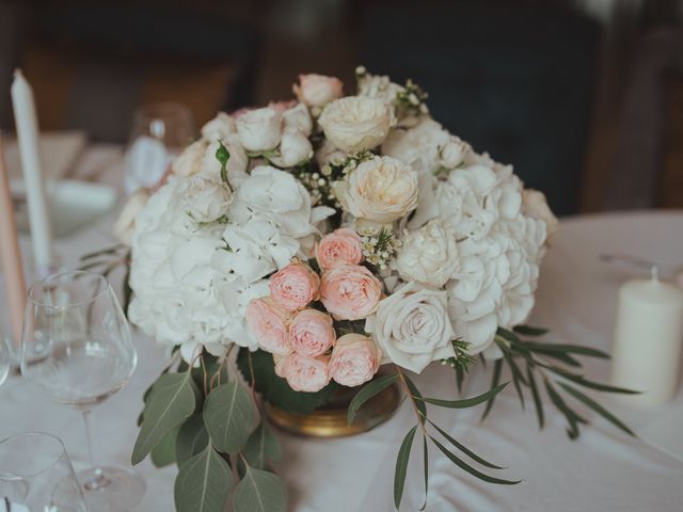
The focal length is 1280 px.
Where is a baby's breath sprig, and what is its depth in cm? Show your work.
Location: (380, 248)
Endpoints: (370, 264), (390, 229)
Apparent size = sqrt((390 - 370)**2 + (264 - 229)**2) = 40 px
Actual size ~ 3.4 cm
Depth = focal length * actual size / apparent size = 1280 * 3.4 / 40 = 108.8 cm
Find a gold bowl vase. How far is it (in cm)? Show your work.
Location: (337, 414)
Endpoints: (273, 424), (399, 403)
Apparent size = sqrt((399 - 273)**2 + (424 - 403)**2) = 128 px
Actual size ~ 12.2 cm
Depth = focal length * actual size / apparent size = 1280 * 12.2 / 128 = 122.0 cm
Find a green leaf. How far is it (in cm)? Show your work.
Location: (280, 385)
Endpoints: (237, 360), (319, 406)
Apparent size = sqrt((319 - 237)**2 + (406 - 360)**2) = 94 px
Actual size ~ 8.5 cm
Depth = focal length * actual size / apparent size = 1280 * 8.5 / 94 = 115.7 cm
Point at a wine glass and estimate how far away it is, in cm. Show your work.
Location: (156, 142)
Endpoints: (127, 193), (178, 104)
Apparent size = sqrt((178 - 127)**2 + (193 - 104)**2) = 103 px
Actual size ~ 13.3 cm
Depth = focal length * actual size / apparent size = 1280 * 13.3 / 103 = 165.3 cm
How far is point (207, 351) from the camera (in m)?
1.15
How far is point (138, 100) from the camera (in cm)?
233.5
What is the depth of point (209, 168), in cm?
117.1
